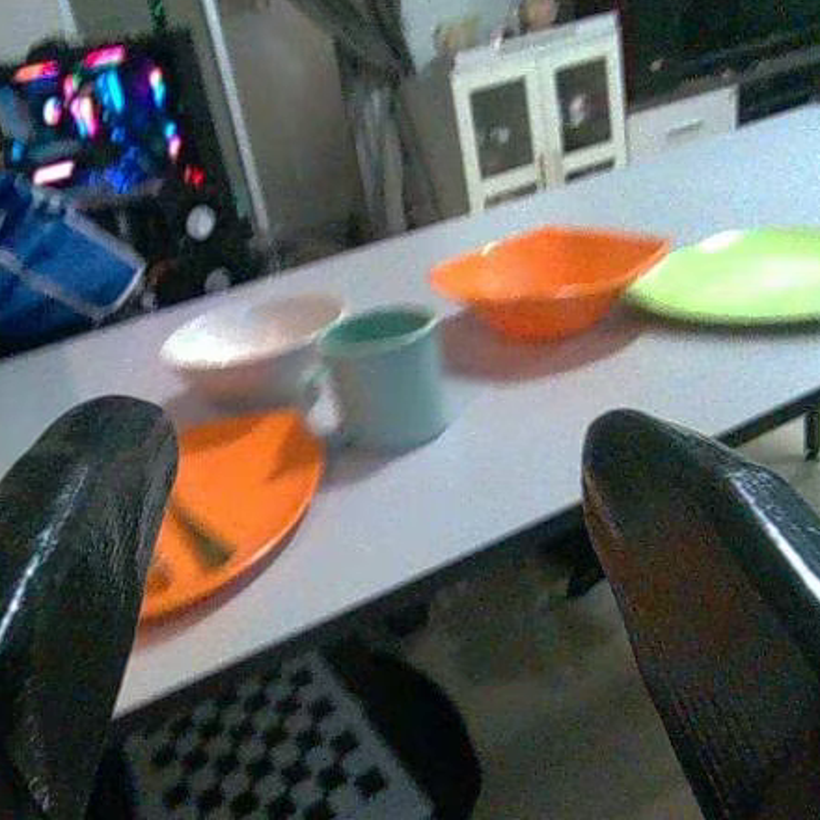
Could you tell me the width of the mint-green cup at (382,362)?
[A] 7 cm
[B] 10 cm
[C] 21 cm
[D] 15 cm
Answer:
A
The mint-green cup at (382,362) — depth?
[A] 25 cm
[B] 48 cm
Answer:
B
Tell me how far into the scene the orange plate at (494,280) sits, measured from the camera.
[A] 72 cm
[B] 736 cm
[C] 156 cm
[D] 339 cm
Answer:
A
